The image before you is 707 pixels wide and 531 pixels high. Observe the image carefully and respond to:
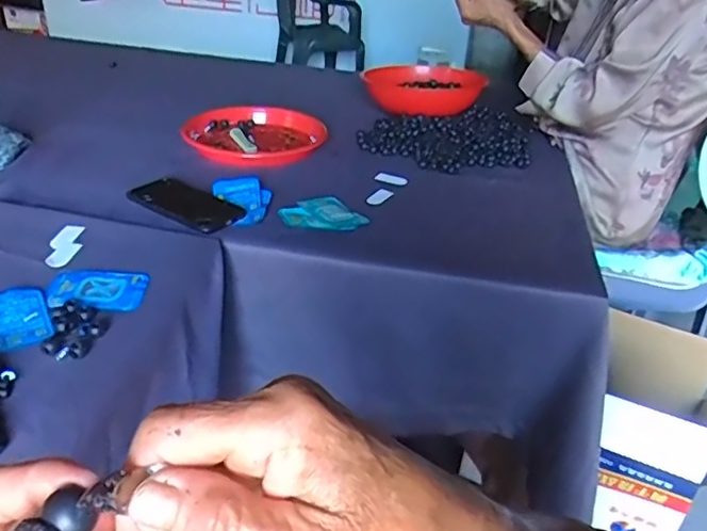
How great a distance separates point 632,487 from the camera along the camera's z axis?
0.95 meters

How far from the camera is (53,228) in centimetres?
72.8

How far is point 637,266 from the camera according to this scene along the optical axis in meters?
1.06

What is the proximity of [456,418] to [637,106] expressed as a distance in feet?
1.97

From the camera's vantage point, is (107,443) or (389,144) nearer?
(107,443)

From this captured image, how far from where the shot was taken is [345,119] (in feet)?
3.92

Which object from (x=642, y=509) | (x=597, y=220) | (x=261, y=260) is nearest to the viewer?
(x=261, y=260)

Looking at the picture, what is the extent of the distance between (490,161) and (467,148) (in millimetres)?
48

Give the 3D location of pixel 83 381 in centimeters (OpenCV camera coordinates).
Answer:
(-23.7, 10.2, 53.1)

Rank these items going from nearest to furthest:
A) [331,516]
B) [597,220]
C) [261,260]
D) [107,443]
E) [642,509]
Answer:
1. [331,516]
2. [107,443]
3. [261,260]
4. [642,509]
5. [597,220]

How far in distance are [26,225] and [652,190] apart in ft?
3.19

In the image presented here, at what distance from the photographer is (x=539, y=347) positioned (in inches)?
29.55

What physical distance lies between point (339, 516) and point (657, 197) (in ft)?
3.45

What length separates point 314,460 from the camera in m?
0.18

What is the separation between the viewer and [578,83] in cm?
97.6

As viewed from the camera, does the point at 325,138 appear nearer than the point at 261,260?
No

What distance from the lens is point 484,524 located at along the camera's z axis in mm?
221

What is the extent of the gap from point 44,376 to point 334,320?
0.36 m

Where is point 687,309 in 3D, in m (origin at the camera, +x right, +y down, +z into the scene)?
(0.643, 0.085, 1.162)

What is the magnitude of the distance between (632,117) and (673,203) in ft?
1.31

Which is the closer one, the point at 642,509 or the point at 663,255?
the point at 642,509

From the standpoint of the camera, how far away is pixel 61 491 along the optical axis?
17.5cm

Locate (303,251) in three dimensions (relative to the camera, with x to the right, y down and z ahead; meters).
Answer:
(-0.062, -0.018, 0.758)
